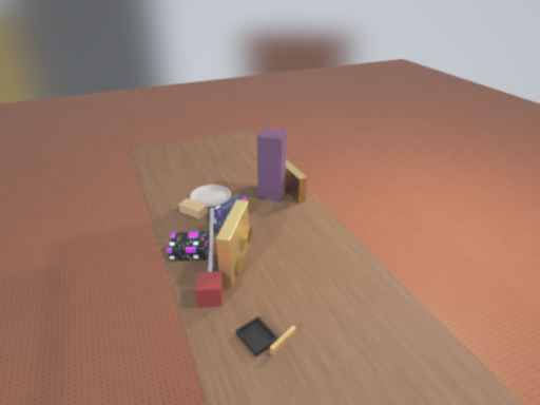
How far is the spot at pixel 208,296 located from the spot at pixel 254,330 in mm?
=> 135
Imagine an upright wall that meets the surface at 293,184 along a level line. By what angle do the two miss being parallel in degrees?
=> 0
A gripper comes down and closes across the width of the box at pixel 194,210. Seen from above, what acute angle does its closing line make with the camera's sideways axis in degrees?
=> 60
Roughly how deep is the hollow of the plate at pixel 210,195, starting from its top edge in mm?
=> 8
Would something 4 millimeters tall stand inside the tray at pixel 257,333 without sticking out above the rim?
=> yes
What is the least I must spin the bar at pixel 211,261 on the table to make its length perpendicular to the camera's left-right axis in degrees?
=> 6
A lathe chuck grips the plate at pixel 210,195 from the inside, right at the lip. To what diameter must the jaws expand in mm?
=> 135
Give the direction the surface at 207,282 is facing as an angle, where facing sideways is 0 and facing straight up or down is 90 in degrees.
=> 90
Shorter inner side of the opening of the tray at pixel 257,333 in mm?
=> 52
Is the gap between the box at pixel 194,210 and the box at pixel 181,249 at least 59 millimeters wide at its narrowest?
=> yes
